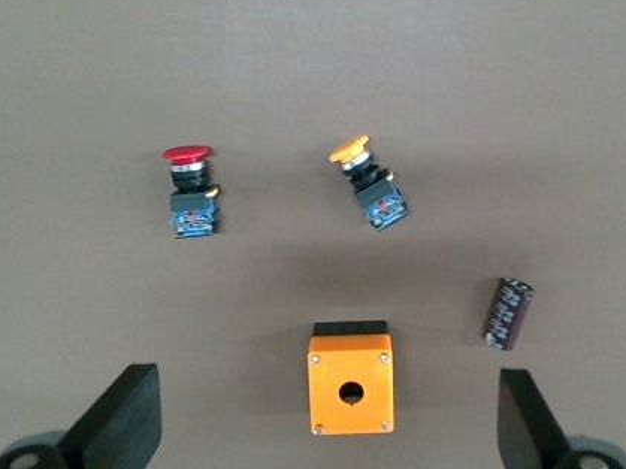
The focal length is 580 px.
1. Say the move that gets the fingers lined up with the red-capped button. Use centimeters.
14.8 cm left, 3.6 cm up
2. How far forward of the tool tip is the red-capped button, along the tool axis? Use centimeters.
About 34.2 cm
